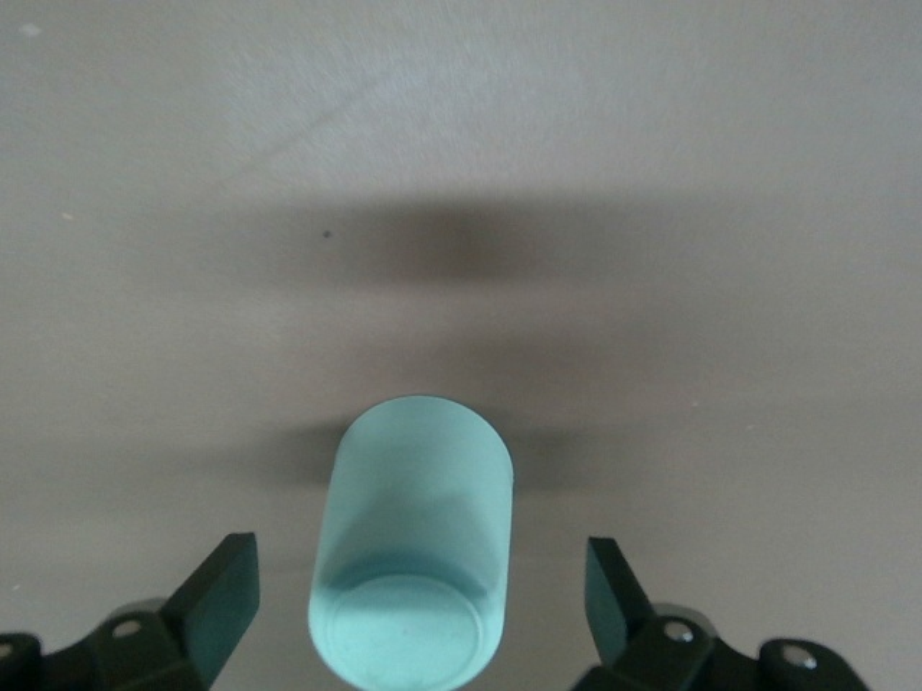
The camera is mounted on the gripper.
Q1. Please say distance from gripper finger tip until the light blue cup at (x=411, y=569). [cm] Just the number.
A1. 2.1

